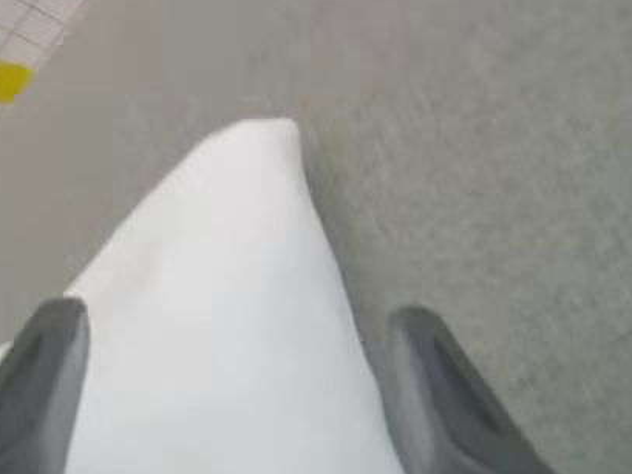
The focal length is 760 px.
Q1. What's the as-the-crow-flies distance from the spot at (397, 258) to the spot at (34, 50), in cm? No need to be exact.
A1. ~89cm

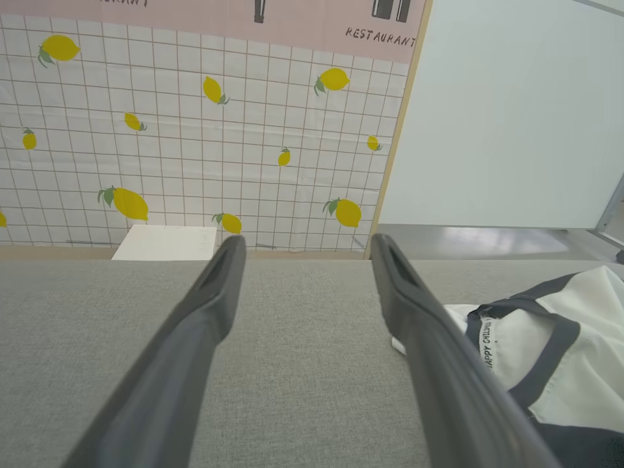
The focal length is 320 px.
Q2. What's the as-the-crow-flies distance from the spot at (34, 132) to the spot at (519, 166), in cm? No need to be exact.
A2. ~143cm

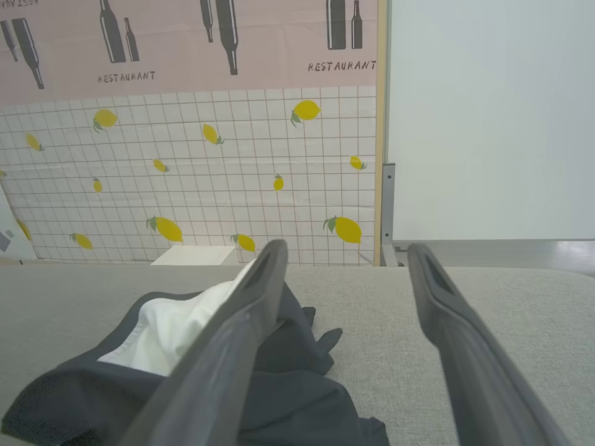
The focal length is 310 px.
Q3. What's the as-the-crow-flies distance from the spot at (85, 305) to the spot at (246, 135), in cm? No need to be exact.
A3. ~57cm

